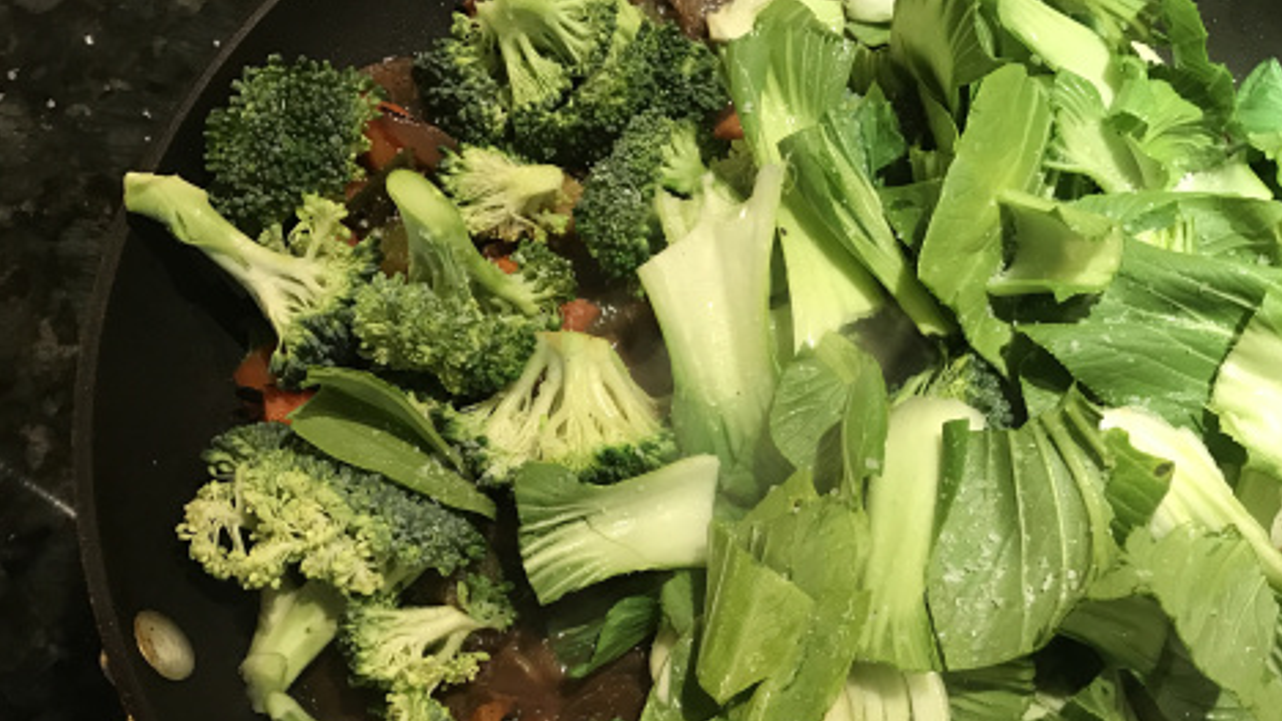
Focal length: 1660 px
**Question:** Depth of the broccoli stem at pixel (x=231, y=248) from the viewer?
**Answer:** The depth is 0.350 m.

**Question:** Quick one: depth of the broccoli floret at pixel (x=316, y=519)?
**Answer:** Maybe 0.336 m.

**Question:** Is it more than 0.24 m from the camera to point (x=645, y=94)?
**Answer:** yes

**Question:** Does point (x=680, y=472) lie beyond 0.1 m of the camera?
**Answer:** yes

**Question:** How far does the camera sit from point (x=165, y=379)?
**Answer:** 0.355 m.

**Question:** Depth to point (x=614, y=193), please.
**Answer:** That's 0.360 m.

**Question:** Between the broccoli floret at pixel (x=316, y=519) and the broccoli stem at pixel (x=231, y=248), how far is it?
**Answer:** About 0.062 m.

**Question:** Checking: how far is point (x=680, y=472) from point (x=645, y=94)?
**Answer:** Somewhere around 0.096 m.

